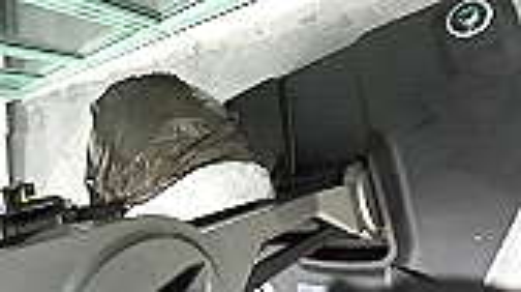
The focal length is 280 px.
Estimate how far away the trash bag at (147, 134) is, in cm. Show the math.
True size ≈ 22.7 cm
Edge pixels: (88, 157), (219, 108)
Size in pixels = sqrt((219 - 88)^2 + (157 - 108)^2) = 140 px
Distance from the camera = focal length * true size / size in pixels = 280 * 22.7 / 140 = 45.4 cm
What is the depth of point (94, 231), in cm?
15.4
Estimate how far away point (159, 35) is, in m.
1.35
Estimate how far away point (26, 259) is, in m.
0.14
